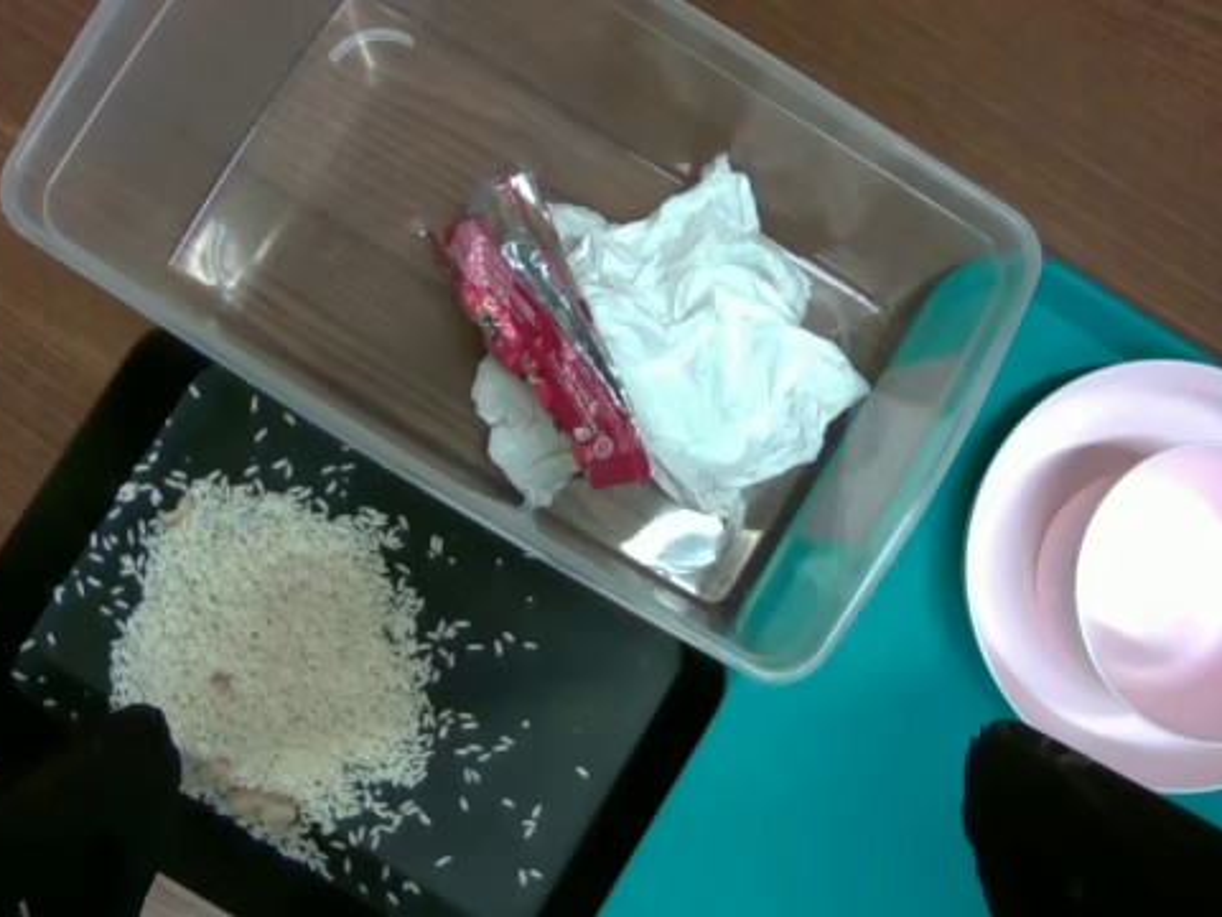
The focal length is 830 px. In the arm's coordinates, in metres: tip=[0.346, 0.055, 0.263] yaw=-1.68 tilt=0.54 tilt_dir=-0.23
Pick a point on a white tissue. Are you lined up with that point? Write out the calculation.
White tissue: pixel (739, 383)
Where the gripper would land: (527, 585)
Gap right in the image ≈ 0.087 m
Gap up in the image ≈ 0.086 m
Image right, in the arm's axes = (cos(yaw), sin(yaw)) = (cos(-1.68), sin(-1.68)) = (-0.109, -0.994)
Image up, in the arm's axes = (-sin(yaw), cos(yaw)) = (0.994, -0.109)
Move = gap right × image right + gap up × image up = 0.087 × (-0.109, -0.994) + 0.086 × (0.994, -0.109) = (0.076, -0.096) m
New position = tip + move = (0.346, 0.055) + (0.076, -0.096) = (0.422, -0.041) m
Distance to move = √(0.076² + (-0.096)²) = 0.122 m
Lined up (within 0.02 m)? 0.122 ≥ 0.02, so no
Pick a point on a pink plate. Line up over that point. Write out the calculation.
Pink plate: pixel (1141, 408)
Where the gripper would land: (527, 585)
Gap right in the image ≈ 0.277 m
Gap up in the image ≈ 0.082 m
Image right, in the arm's axes = (cos(yaw), sin(yaw)) = (cos(-1.68), sin(-1.68)) = (-0.109, -0.994)
Image up, in the arm's axes = (-sin(yaw), cos(yaw)) = (0.994, -0.109)
Move = gap right × image right + gap up × image up = 0.277 × (-0.109, -0.994) + 0.082 × (0.994, -0.109) = (0.051, -0.284) m
New position = tip + move = (0.346, 0.055) + (0.051, -0.284) = (0.397, -0.229) m
Distance to move = √(0.051² + (-0.284)²) = 0.289 m
Already lined up (within 0.02 m)? 0.289 ≥ 0.02, so no
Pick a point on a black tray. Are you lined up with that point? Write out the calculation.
Black tray: pixel (614, 691)
Where the gripper would land: (527, 585)
Gap right in the image ≈ 0.039 m
Gap up in the image ≈ -0.046 m
Image right, in the arm's axes = (cos(yaw), sin(yaw)) = (cos(-1.68), sin(-1.68)) = (-0.109, -0.994)
Image up, in the arm's axes = (-sin(yaw), cos(yaw)) = (0.994, -0.109)
Move = gap right × image right + gap up × image up = 0.039 × (-0.109, -0.994) + (-0.046) × (0.994, -0.109) = (-0.050, -0.034) m
New position = tip + move = (0.346, 0.055) + (-0.050, -0.034) = (0.296, 0.021) m
Distance to move = √((-0.050)² + (-0.034)²) = 0.060 m
Lined up (within 0.02 m)? 0.060 ≥ 0.02, so no
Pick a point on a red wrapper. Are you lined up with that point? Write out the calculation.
Red wrapper: pixel (497, 245)
Where the gripper would land: (527, 585)
Gap right in the image ≈ -0.015 m
Gap up in the image ≈ 0.134 m
Image right, in the arm's axes = (cos(yaw), sin(yaw)) = (cos(-1.68), sin(-1.68)) = (-0.109, -0.994)
Image up, in the arm's axes = (-sin(yaw), cos(yaw)) = (0.994, -0.109)
Move = gap right × image right + gap up × image up = -0.015 × (-0.109, -0.994) + 0.134 × (0.994, -0.109) = (0.135, 0.000) m
New position = tip + move = (0.346, 0.055) + (0.135, 0.000) = (0.481, 0.055) m
Distance to move = √(0.135² + 0.000²) = 0.135 m
Lined up (within 0.02 m)? 0.135 ≥ 0.02, so no
